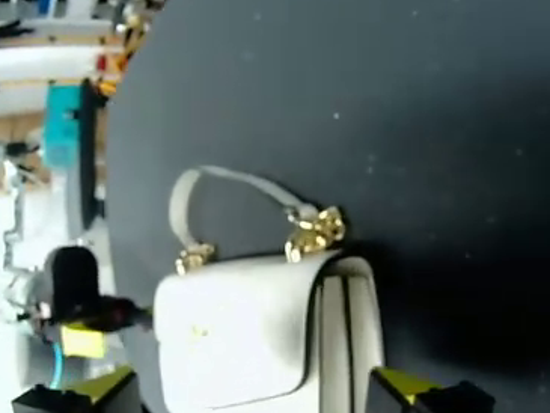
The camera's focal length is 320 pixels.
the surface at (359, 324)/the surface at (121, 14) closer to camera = surface at (359, 324)
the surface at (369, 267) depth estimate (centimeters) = 15
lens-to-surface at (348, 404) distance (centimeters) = 13
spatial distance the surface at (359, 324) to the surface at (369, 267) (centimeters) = 3
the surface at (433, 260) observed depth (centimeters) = 13
